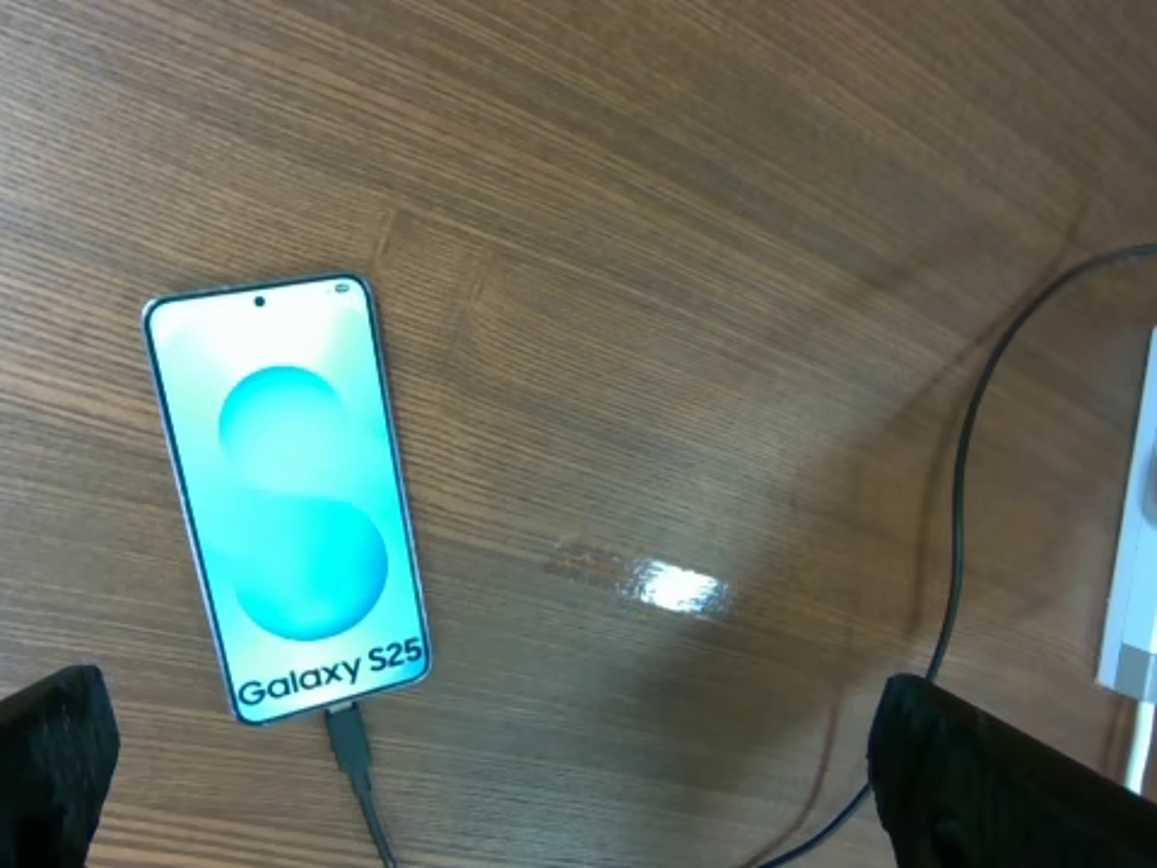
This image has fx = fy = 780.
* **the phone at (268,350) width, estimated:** 69 mm.
